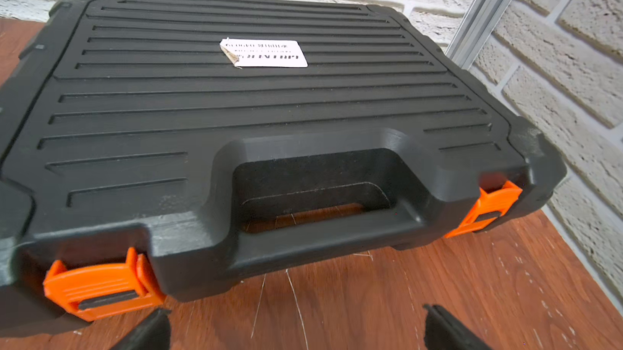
Forward gap along the tool axis between gripper tips and the shut case at (222, 110)? Round it. Answer in a sentence.
Projected onto the approach axis, the distance from the fingertips to the shut case at (222, 110) comes to 8 cm.
To aim at the shut case at (222, 110), where should the TCP go, across and up or down? Round it. Answer in a sentence.
Getting the TCP in line with the shut case at (222, 110) takes 4 cm left and 5 cm up.
